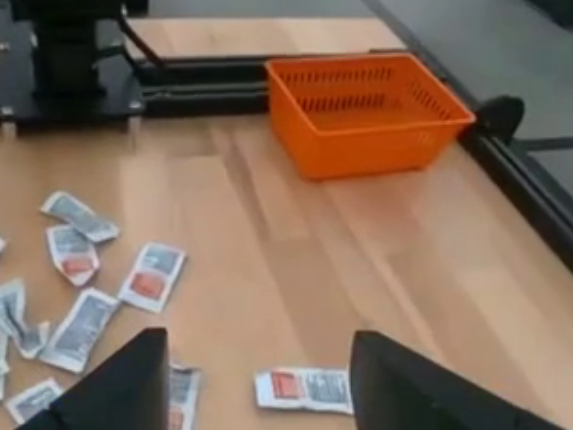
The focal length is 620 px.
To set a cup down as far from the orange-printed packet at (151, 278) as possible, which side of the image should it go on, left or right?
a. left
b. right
b. right
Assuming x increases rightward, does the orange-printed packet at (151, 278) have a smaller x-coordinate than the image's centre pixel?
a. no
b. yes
b. yes
